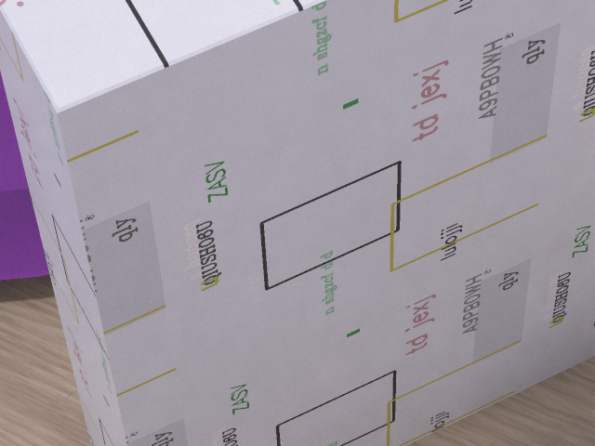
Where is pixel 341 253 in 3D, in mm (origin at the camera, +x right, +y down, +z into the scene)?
(14, 10, 699)

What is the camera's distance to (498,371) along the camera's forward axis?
830 mm

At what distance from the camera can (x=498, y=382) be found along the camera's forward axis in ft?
2.75

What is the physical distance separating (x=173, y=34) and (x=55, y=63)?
32 mm

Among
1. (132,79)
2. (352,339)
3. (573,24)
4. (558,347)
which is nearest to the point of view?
(132,79)

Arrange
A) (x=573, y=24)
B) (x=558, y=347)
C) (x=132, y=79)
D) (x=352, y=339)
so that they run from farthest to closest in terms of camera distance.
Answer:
(x=558, y=347) > (x=352, y=339) > (x=573, y=24) > (x=132, y=79)

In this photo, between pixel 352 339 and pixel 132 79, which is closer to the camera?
pixel 132 79

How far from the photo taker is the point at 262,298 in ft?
2.29

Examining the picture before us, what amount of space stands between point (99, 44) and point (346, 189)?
4.69 inches

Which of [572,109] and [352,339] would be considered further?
[352,339]

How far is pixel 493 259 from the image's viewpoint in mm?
754

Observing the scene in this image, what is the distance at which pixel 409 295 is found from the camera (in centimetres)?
74.5

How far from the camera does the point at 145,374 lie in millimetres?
700

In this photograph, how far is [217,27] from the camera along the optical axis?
580 mm

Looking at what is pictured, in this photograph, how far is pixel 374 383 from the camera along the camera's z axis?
0.79 m

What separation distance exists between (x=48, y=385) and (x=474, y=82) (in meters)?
0.28

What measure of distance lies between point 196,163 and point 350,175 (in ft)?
0.21

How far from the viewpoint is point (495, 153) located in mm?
695

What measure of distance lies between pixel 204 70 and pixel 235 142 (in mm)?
40

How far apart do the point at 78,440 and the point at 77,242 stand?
0.23m

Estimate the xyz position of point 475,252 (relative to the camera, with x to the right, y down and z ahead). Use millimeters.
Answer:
(61, 10, 743)

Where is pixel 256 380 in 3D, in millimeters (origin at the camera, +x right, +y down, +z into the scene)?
(-14, 54, 740)
